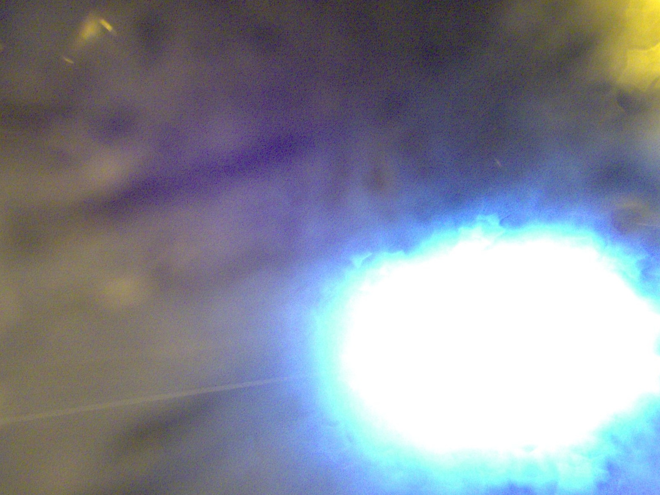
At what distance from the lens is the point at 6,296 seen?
5.07 meters

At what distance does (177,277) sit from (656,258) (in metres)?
5.58

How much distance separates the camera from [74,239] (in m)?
5.43

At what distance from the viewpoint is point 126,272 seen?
5.69 m

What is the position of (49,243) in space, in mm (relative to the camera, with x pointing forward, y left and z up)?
(5309, 3436, 50)

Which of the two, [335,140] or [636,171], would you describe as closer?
[335,140]

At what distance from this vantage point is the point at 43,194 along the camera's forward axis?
5.29m

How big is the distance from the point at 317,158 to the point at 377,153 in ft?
3.92

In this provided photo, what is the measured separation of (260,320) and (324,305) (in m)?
1.14

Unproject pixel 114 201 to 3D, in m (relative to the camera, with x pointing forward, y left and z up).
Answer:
(5.64, 2.82, 0.58)

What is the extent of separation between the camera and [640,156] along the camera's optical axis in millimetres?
11412

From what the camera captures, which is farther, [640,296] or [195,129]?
[195,129]

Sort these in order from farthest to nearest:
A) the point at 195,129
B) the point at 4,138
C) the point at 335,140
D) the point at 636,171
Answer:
the point at 636,171 > the point at 335,140 > the point at 195,129 > the point at 4,138

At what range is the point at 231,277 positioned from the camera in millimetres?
6327

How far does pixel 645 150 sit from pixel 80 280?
13.7 m

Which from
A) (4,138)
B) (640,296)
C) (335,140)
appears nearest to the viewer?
(640,296)

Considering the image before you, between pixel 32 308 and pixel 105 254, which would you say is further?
pixel 105 254

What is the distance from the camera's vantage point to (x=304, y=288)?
6848mm

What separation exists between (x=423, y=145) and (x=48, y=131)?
230 inches

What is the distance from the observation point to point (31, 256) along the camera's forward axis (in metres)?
5.23

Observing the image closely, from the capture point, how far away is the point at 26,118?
16.9 feet

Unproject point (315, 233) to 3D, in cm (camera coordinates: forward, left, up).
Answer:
(706, 23, 22)

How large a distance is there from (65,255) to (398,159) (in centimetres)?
539
